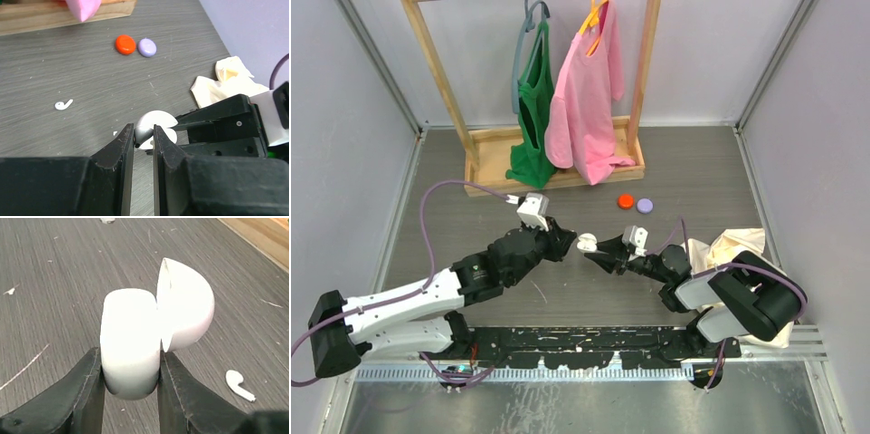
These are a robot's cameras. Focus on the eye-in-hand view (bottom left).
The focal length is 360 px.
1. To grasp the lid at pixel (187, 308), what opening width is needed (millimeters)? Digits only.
20
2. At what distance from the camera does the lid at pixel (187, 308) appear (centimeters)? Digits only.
11.6
